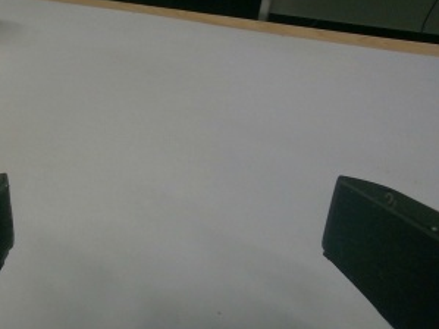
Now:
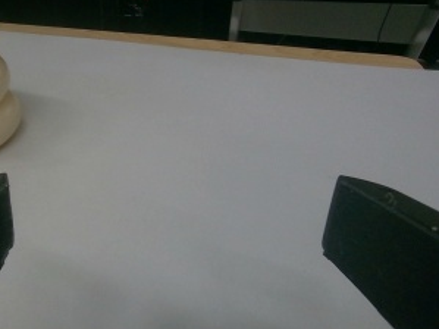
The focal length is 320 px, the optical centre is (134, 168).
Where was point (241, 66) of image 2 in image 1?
[282, 48]
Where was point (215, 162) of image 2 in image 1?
[254, 144]
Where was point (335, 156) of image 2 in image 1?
[382, 147]
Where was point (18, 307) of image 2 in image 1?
[57, 272]
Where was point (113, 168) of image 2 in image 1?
[150, 143]
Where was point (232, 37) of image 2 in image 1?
[262, 18]
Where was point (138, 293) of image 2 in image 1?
[177, 268]
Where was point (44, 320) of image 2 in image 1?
[83, 287]
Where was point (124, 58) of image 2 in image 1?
[159, 31]
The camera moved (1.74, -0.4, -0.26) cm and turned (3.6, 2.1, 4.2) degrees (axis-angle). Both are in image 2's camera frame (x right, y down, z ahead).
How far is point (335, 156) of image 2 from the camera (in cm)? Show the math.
Same point in image 1: (382, 147)
Lens distortion: small
With the camera's turn undone = (382, 147) rotated by (-3.6, -2.1, -4.2) degrees = (361, 150)
Parallax in x = 361 - 335 = 26 px
Pixels from centre = 361 - 134 = 227 px
Depth = (focal length * move right - pixels from centre * move ahead) / parallax = (320 * 1.74 - 227 * (-0.26)) / 26 = (556.8 - (-59.02)) / 26 = 615.82 / 26 = 23.7 cm
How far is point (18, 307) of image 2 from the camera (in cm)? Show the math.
Same point in image 1: (57, 272)
Lens distortion: small
With the camera's turn undone = (57, 272) rotated by (-3.6, -2.1, -4.2) degrees = (51, 302)
Parallax in x = 51 - 18 = 33 px
Pixels from centre = 51 - 134 = -83 px
Depth = (focal length * move right - pixels from centre * move ahead) / parallax = (320 * 1.74 - (-83) * (-0.26)) / 33 = (556.8 - 21.58) / 33 = 535.22 / 33 = 16.2 cm
